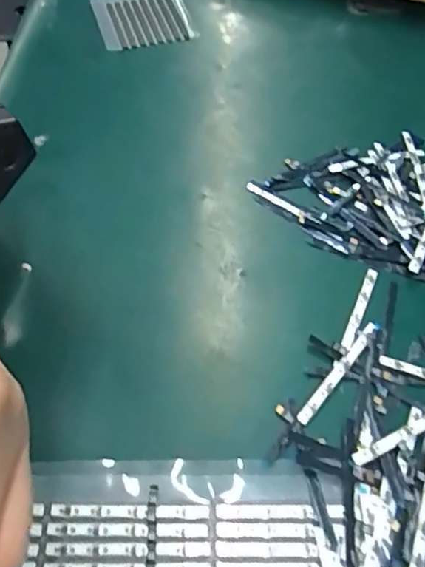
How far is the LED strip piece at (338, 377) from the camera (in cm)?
25.4
